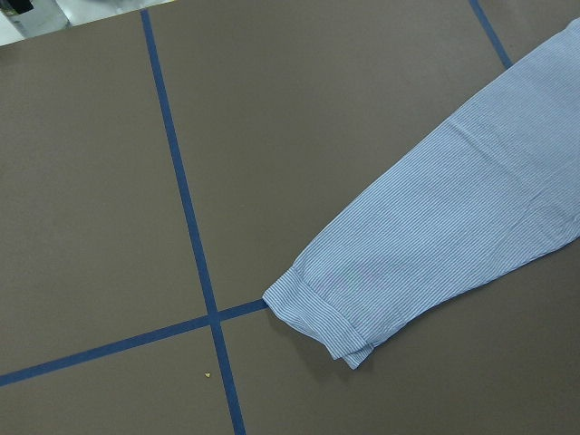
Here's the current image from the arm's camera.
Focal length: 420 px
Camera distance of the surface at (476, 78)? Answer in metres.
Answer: 0.493
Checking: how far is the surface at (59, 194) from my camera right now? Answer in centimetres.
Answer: 46.5
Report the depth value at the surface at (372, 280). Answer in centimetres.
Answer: 42.3
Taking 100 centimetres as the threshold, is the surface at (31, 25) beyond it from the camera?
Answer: No.
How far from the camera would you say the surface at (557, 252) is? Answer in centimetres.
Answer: 43.2
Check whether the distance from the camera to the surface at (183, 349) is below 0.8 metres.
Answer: Yes.
